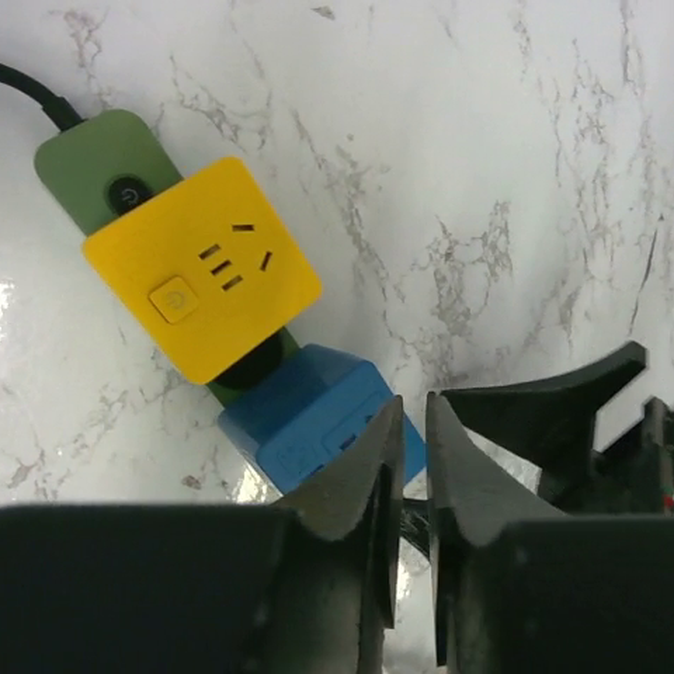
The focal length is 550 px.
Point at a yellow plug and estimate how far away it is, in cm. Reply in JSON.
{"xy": [204, 263], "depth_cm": 18.4}
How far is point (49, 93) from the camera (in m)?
0.224
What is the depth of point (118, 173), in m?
0.222
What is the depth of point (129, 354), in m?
0.257
